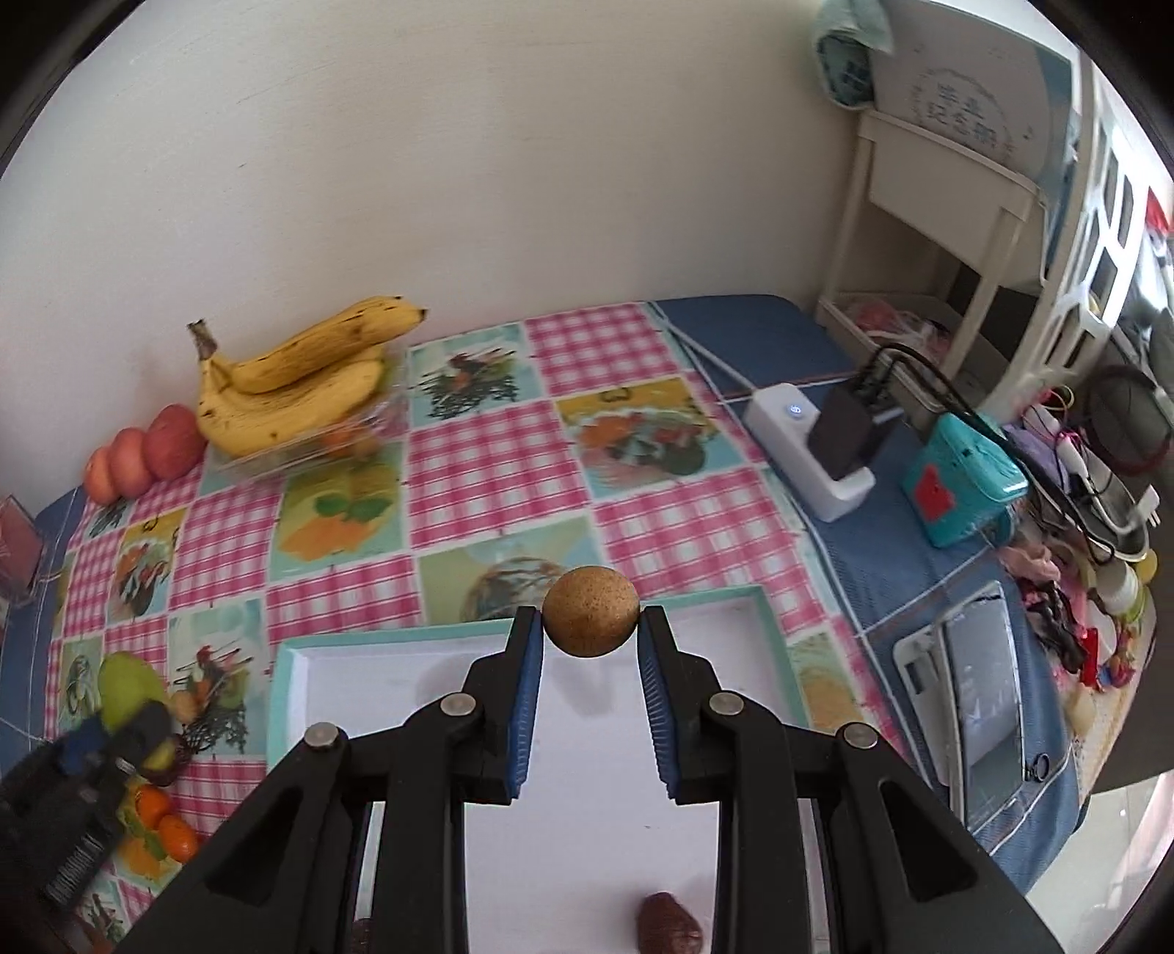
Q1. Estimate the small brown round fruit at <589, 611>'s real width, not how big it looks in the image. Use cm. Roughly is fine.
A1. 3

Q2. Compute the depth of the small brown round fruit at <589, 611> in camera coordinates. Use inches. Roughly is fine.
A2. 4

